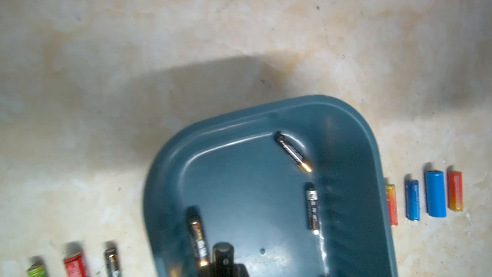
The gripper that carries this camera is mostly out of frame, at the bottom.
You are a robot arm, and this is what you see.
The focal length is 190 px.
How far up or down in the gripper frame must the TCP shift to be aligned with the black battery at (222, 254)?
Up 1.7 centimetres.
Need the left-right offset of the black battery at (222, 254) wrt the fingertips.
Left 0.2 centimetres.
